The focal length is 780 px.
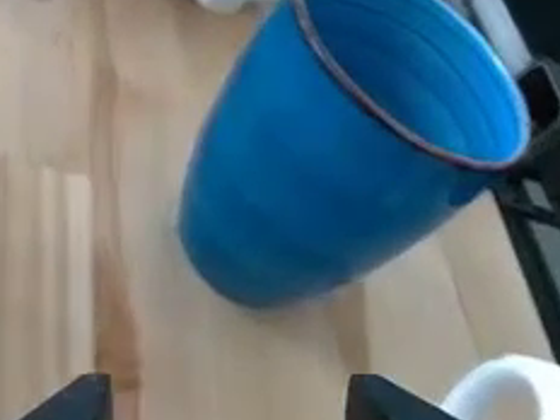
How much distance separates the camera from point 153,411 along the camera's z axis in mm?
242

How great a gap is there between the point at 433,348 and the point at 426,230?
3.99 inches

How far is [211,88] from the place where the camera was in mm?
359

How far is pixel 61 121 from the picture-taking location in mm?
296

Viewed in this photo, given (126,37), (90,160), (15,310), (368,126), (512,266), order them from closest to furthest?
(368,126)
(15,310)
(90,160)
(126,37)
(512,266)

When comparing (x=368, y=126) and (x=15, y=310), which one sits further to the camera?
(x=15, y=310)

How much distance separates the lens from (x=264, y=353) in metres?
0.28

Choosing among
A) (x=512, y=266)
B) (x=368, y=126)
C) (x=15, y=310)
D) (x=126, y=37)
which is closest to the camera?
(x=368, y=126)

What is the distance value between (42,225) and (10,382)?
0.202ft

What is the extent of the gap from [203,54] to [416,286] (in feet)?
0.47

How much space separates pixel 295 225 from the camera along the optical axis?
245 mm

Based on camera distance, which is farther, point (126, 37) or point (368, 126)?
point (126, 37)

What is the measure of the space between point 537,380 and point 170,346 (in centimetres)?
11.6

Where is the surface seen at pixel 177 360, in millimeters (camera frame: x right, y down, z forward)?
(-35, 51, 259)

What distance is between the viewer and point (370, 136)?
21.5 cm

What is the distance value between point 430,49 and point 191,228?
0.334 feet

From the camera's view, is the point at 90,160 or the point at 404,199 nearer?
the point at 404,199

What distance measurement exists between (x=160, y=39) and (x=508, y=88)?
0.16 metres

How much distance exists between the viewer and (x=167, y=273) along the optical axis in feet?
0.92

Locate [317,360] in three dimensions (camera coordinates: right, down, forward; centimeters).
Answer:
(1.3, 5.7, 29.4)

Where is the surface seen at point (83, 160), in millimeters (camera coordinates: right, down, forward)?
(-75, -19, 290)

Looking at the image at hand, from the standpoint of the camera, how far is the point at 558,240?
422mm

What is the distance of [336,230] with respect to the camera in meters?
0.24
